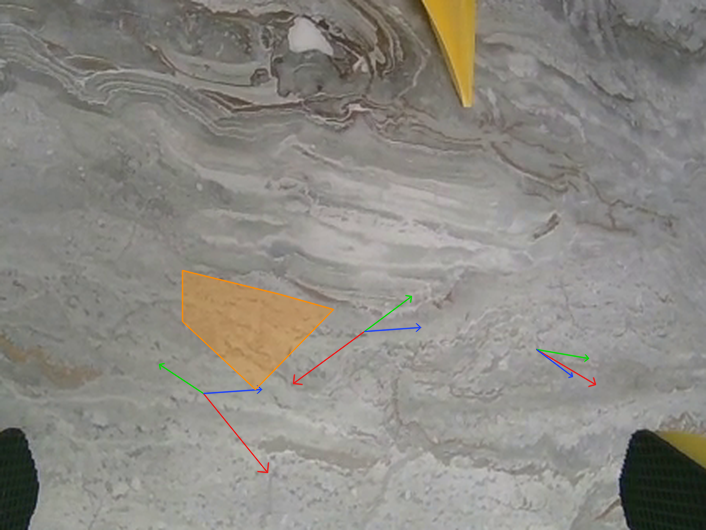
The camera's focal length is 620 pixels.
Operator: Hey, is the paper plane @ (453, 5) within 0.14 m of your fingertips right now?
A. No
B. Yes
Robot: A.
